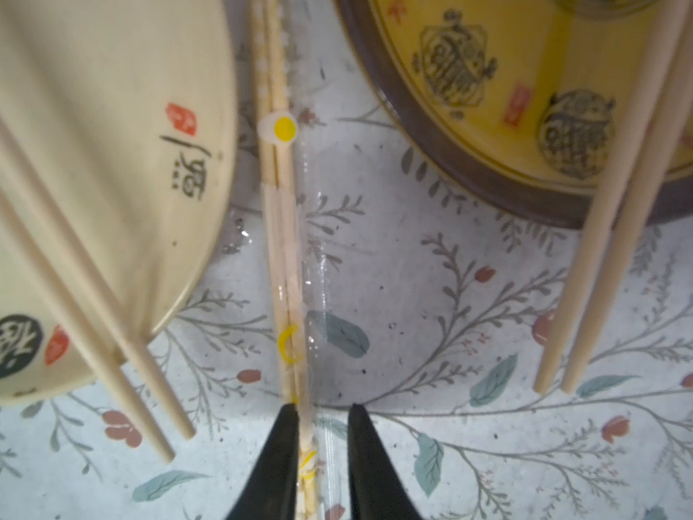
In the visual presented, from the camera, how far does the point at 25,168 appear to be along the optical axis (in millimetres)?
58

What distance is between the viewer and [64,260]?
0.205 feet

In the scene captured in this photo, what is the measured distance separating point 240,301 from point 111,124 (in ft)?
0.19

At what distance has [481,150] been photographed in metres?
0.08

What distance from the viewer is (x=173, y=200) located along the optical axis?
76 mm

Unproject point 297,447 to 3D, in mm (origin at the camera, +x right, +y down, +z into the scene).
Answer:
(-14, 50, 85)

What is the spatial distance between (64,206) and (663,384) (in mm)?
216

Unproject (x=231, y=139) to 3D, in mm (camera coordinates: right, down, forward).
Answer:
(-26, -25, 64)

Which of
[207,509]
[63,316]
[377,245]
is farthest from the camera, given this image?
[207,509]

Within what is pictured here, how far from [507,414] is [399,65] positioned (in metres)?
0.12

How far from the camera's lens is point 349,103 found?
84mm

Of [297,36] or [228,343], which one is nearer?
[297,36]

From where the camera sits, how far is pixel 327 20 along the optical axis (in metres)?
0.08

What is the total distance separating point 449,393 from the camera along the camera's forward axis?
4.51 inches

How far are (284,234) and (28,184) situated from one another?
59mm

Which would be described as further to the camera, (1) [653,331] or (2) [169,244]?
(1) [653,331]

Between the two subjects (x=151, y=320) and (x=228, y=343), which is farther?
(x=228, y=343)

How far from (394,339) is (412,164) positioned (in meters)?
0.06

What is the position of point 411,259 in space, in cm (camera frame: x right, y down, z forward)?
(2.1, 0.0, 9.8)

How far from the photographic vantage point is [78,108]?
71mm

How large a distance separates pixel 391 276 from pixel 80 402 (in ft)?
0.38

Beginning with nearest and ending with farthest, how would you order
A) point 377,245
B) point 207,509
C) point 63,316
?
1. point 63,316
2. point 377,245
3. point 207,509

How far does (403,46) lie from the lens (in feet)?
0.24
